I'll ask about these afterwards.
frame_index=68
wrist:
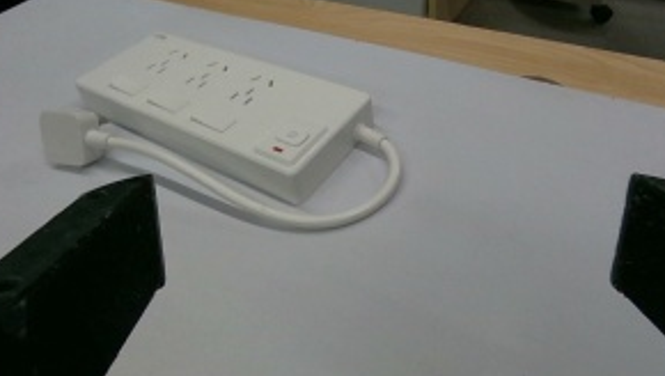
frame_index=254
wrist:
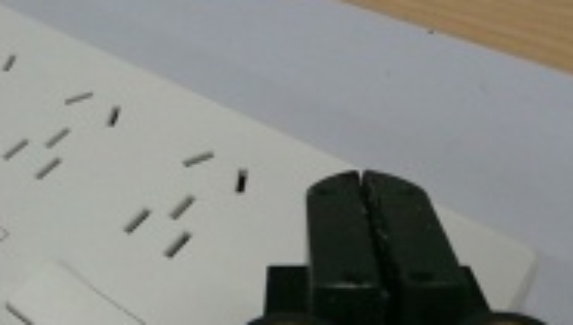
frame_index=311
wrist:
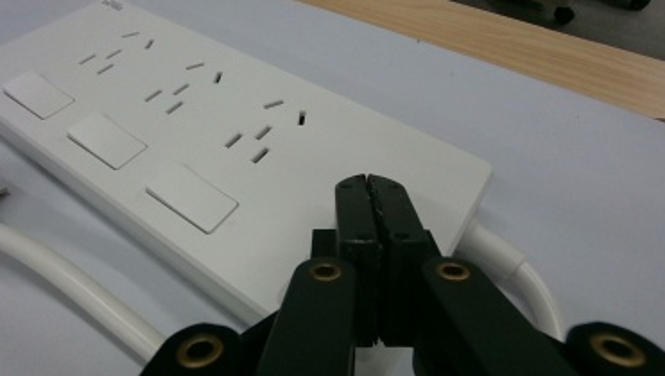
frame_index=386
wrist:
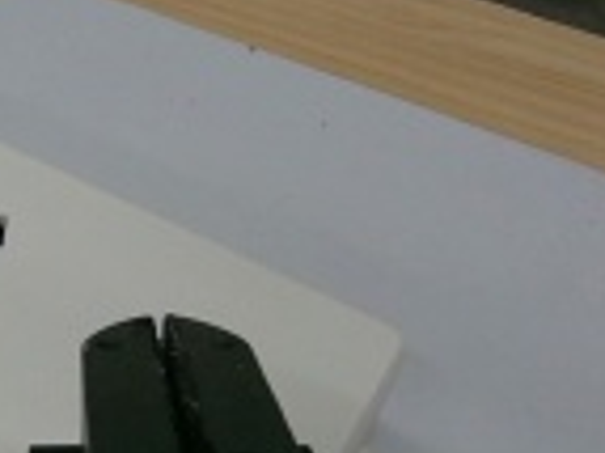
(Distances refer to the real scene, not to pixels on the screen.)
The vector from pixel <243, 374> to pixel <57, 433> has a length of 5 cm.
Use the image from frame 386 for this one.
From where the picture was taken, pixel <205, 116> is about 23 cm away.
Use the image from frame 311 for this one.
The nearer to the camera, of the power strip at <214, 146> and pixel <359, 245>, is pixel <359, 245>.
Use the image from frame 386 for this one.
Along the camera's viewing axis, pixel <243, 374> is 9 cm out.
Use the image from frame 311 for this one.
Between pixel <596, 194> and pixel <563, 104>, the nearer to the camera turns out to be pixel <596, 194>.
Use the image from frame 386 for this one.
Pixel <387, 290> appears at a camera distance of 20 cm.
